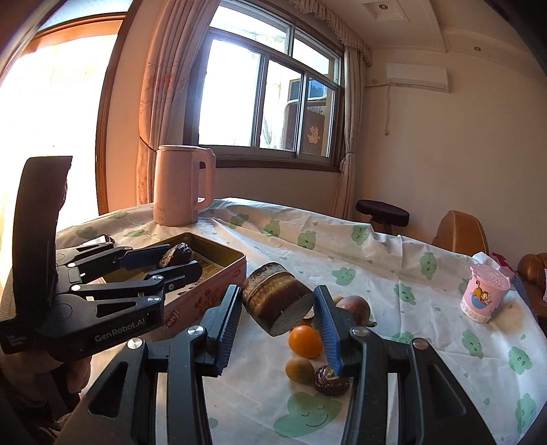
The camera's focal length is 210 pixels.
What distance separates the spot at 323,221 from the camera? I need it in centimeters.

Somewhere near 49.5 cm.

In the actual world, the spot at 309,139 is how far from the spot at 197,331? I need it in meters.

I get 2.251 m.

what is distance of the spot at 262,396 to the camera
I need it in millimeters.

I'd say 155 mm.

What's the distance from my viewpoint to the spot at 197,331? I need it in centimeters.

The depth is 7.2 cm.

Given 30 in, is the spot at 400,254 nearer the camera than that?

yes

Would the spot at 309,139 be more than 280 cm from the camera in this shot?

no

